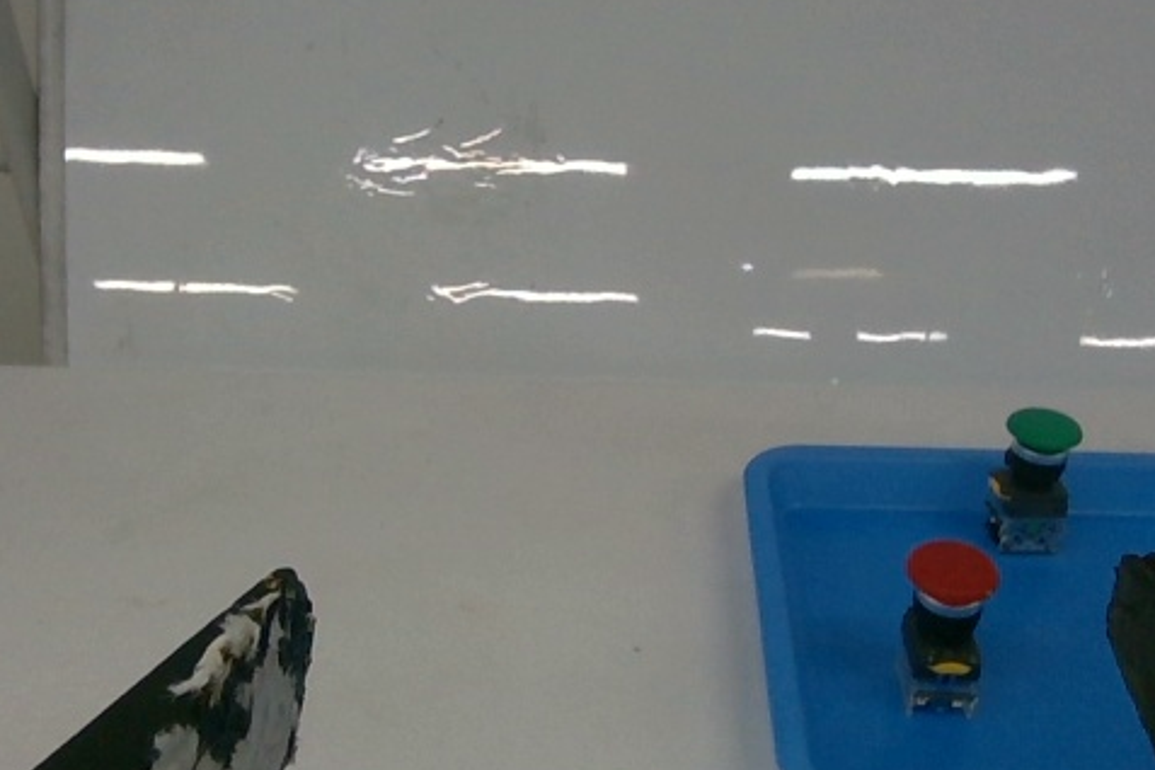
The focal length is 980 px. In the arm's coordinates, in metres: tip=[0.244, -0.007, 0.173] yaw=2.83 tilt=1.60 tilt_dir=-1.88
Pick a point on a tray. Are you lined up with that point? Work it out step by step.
Tray: at (855, 756)
Going straight down, the gripper lands: below the image
Offset right in the image: about 0.098 m
Offset up in the image: about 0.206 m
Image right, in the arm's axes = (cos(yaw), sin(yaw)) = (cos(2.83), sin(2.83)) = (-0.952, 0.307)
Image up, in the arm's axes = (-sin(yaw), cos(yaw)) = (-0.307, -0.952)
Move = offset right * image right + offset up * image up = 0.098 * (-0.952, 0.307) + 0.206 * (-0.307, -0.952) = (-0.157, -0.166) m
Target = tip + move = (0.244, -0.007) + (-0.157, -0.166) = (0.087, -0.173) m
Distance to move = sqrt((-0.157)^2 + (-0.166)^2) = 0.228 m
Lined up (within 0.02 m)? 0.228 >= 0.02, so no
